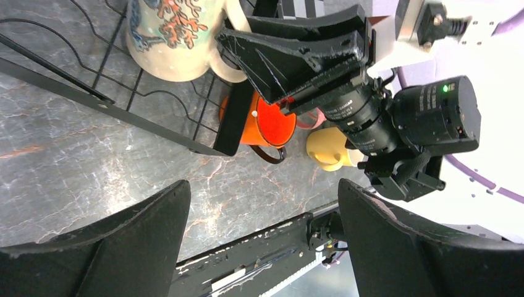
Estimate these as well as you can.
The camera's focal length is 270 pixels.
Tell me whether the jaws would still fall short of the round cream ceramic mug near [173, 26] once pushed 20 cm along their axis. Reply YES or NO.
NO.

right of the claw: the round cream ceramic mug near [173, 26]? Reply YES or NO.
NO.

